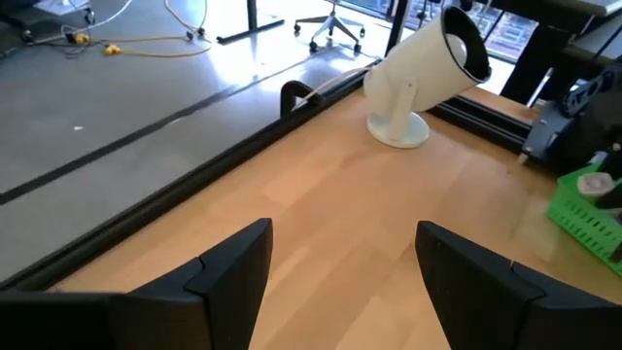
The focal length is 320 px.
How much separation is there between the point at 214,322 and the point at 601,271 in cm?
48.0

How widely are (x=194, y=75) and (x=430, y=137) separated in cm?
215.4

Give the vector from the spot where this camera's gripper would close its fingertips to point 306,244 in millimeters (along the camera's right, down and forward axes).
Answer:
(-18, 57, 252)

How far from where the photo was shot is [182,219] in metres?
0.369

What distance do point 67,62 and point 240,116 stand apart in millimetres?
1413

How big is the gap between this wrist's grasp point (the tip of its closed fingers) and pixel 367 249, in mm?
267

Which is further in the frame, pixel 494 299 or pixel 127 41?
pixel 127 41

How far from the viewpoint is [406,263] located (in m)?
0.355

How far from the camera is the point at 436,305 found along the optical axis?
9.1cm

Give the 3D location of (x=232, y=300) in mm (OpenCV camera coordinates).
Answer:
(-18, 28, 71)

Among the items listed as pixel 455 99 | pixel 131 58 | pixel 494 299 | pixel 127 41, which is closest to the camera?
pixel 494 299

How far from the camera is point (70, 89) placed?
2012mm

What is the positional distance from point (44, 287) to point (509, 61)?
2.959m

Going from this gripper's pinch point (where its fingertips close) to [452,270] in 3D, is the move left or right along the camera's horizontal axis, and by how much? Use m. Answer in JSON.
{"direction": "right", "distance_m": 0.026}

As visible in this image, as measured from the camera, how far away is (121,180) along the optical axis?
4.945ft

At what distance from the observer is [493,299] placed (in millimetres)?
66

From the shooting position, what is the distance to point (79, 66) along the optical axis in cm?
221.2

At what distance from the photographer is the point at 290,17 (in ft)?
10.453

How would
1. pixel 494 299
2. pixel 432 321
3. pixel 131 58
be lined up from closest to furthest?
pixel 494 299
pixel 432 321
pixel 131 58

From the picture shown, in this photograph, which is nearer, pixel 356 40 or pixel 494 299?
pixel 494 299

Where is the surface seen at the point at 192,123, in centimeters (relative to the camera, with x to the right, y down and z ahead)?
(-72.0, -32.3, 186.9)

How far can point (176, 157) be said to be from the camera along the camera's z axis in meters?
1.652

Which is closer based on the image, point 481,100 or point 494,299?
point 494,299

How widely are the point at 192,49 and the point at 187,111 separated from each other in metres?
0.907

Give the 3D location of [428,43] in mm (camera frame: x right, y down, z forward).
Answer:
(143, -169, 392)

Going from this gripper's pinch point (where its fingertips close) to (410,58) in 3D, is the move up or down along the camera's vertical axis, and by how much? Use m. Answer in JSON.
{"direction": "up", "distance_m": 0.177}

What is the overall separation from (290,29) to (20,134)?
7.333ft
